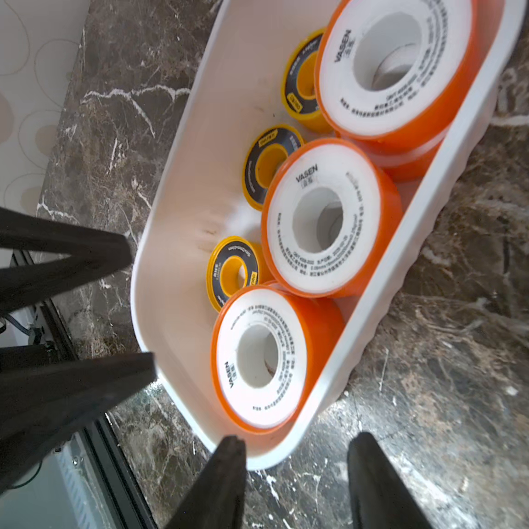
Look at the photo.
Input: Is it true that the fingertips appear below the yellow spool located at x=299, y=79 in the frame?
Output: yes
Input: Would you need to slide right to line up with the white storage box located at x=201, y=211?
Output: no
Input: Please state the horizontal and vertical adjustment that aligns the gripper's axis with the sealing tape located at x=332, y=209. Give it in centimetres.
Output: right by 1.7 centimetres / up by 4.5 centimetres
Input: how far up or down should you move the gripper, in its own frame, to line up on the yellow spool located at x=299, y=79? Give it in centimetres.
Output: up by 10.4 centimetres
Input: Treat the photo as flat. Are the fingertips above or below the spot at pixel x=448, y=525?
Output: above
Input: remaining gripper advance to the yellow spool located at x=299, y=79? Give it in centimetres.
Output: approximately 17.3 centimetres
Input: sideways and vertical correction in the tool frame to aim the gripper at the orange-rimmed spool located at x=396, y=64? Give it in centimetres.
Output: right by 4.6 centimetres / up by 10.5 centimetres
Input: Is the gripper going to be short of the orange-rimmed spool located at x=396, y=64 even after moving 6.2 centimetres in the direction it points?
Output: yes
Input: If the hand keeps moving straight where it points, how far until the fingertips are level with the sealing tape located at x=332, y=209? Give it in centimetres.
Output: approximately 9.0 centimetres
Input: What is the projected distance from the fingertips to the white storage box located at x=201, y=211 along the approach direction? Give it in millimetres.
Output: approximately 163 millimetres
